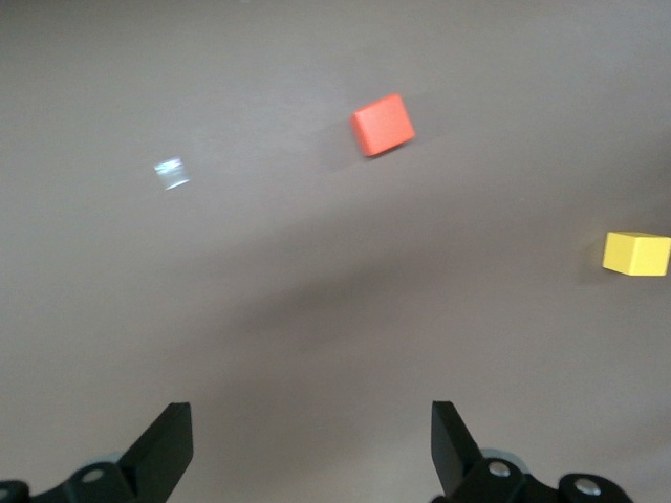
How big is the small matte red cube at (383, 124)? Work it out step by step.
Actual span ≈ 6.2 cm
Opposite edges: (355, 136), (407, 114)
Span in pixels = √((407 − 355)² + (136 − 114)²) = 56 px
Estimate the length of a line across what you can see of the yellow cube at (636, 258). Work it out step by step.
Actual span ≈ 5.3 cm
Opposite edges: (635, 274), (638, 232)
Span in pixels = √((638 − 635)² + (274 − 232)²) = 42 px
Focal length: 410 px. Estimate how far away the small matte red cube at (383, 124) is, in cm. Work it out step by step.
Depth = focal length × actual span / span in pixels = 410 × 6.2 / 56 = 45.4 cm
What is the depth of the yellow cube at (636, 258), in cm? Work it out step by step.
Depth = focal length × actual span / span in pixels = 410 × 5.3 / 42 = 51.7 cm
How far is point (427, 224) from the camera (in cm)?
50.5
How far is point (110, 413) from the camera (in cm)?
50.0
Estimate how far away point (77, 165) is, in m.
0.444
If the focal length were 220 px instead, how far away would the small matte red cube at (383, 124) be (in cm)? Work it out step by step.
Depth = focal length × actual span / span in pixels = 220 × 6.2 / 56 = 24.4 cm
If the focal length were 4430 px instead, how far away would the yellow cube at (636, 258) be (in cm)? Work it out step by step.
Depth = focal length × actual span / span in pixels = 4430 × 5.3 / 42 = 559.0 cm
